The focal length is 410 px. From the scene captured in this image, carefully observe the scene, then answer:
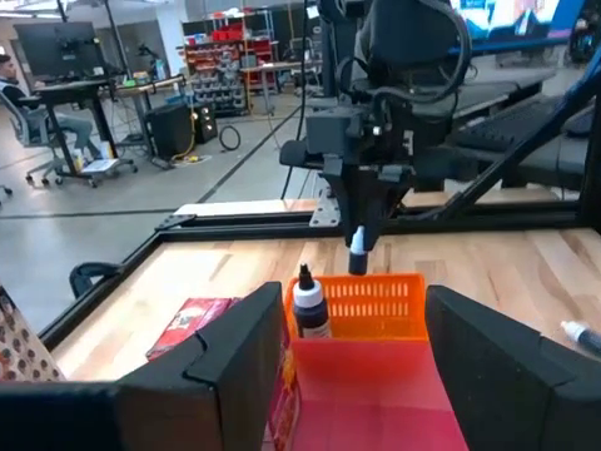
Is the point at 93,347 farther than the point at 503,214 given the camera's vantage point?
No

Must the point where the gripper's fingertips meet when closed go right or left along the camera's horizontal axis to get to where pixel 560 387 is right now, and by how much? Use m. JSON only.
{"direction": "right", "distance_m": 0.022}

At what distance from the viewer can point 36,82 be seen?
12.032 ft

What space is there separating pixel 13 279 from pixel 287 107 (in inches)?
139.69

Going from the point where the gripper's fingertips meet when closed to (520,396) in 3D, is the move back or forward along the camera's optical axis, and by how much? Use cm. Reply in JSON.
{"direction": "back", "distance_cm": 4.5}

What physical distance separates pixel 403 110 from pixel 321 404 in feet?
0.921

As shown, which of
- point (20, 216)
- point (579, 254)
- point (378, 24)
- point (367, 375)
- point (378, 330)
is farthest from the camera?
point (20, 216)

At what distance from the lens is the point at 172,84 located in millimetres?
4583

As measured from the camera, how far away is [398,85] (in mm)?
349

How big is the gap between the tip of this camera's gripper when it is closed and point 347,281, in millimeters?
365

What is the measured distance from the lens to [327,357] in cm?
36.7

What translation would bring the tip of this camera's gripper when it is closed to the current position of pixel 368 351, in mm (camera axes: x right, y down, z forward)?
(45, 91, 244)

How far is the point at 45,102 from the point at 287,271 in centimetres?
386.8

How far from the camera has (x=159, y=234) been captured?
752 millimetres

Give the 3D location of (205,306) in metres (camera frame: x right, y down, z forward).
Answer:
(-0.076, 0.066, 0.332)

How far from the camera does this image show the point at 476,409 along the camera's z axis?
3.08 inches

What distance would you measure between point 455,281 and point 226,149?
4251 mm

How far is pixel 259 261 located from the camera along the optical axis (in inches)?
25.52

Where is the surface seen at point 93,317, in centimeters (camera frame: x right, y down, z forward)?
(-28.4, 12.7, 56.6)

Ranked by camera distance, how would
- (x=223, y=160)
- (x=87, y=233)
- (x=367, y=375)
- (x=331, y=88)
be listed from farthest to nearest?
1. (x=223, y=160)
2. (x=87, y=233)
3. (x=331, y=88)
4. (x=367, y=375)

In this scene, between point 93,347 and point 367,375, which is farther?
point 93,347

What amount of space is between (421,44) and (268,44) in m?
4.709

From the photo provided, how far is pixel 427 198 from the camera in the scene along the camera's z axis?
29.94 inches

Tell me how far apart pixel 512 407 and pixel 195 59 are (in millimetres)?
5171

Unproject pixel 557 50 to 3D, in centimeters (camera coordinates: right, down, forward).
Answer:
(70.8, -48.1, 107.9)

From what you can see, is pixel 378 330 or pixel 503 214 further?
pixel 503 214

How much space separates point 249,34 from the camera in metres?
4.548
